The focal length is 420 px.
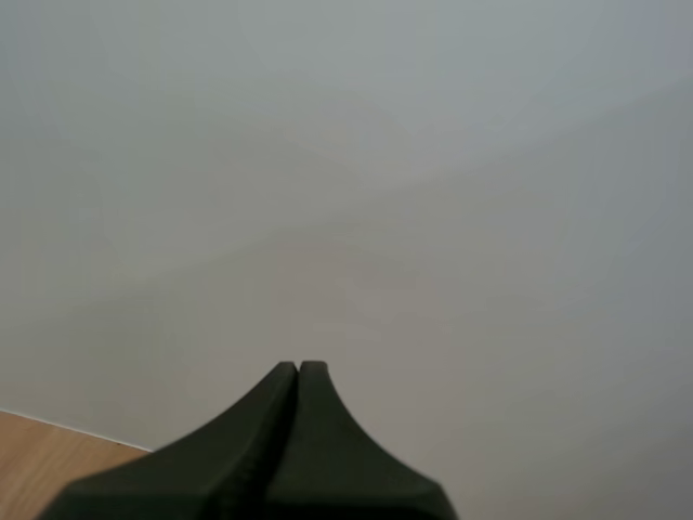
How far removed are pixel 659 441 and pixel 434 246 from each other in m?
0.257

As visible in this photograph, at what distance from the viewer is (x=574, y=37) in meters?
0.220

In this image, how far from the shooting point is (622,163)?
24.6 cm

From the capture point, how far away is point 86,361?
0.365 meters

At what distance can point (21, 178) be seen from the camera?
291mm

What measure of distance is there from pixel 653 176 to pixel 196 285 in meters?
0.311

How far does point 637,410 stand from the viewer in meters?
0.326

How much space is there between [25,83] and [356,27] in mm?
211

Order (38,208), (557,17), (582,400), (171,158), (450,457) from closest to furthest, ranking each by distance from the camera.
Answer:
(557,17) → (171,158) → (38,208) → (582,400) → (450,457)

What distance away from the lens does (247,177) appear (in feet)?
0.896

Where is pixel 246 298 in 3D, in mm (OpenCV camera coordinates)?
(-77, 26, 316)

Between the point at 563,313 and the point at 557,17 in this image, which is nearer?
the point at 557,17

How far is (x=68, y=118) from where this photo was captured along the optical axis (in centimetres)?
26.8

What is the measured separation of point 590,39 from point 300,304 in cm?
24.1

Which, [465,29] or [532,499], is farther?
[532,499]

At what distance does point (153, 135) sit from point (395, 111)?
0.155 m

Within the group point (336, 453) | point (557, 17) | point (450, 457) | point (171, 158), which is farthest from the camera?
point (450, 457)

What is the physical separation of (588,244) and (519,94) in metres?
0.107

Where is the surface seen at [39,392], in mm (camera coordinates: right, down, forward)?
(-293, 122, 393)

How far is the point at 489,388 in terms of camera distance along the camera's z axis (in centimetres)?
33.0

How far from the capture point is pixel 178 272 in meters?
0.312

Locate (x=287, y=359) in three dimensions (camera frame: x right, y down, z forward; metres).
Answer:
(-0.050, 0.076, 0.337)
